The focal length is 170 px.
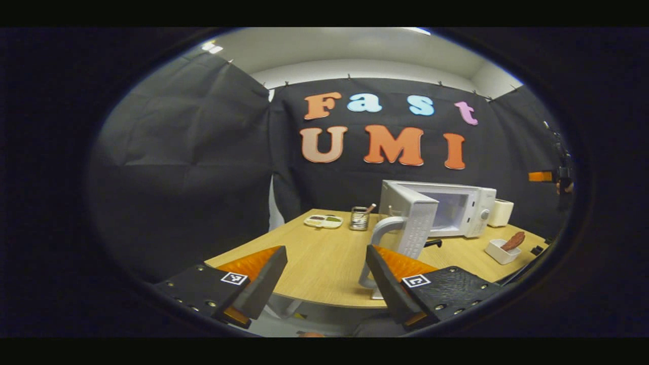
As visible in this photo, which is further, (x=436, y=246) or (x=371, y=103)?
(x=371, y=103)

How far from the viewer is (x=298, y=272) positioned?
13.36 inches

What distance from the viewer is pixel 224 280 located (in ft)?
0.221

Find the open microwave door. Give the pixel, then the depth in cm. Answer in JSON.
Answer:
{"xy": [412, 223], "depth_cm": 18.1}

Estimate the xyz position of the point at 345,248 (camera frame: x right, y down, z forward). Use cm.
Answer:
(6.7, 22.9, 48.3)

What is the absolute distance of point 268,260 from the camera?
0.379ft

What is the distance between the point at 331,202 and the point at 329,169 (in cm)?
24.5

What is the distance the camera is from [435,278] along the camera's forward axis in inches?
2.61

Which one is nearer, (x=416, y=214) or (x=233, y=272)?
(x=233, y=272)

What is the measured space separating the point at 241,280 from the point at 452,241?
2.175ft

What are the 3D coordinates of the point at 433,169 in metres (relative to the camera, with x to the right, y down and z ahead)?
(0.667, -0.114, 0.828)

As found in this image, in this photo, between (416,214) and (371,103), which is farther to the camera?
(371,103)

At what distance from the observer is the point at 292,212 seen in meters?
1.234

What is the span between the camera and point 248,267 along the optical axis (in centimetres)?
9.8

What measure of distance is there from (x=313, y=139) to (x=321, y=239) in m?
0.768

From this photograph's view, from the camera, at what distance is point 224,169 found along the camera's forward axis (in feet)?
2.575

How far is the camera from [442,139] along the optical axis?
0.793 m

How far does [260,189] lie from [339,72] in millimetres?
1313
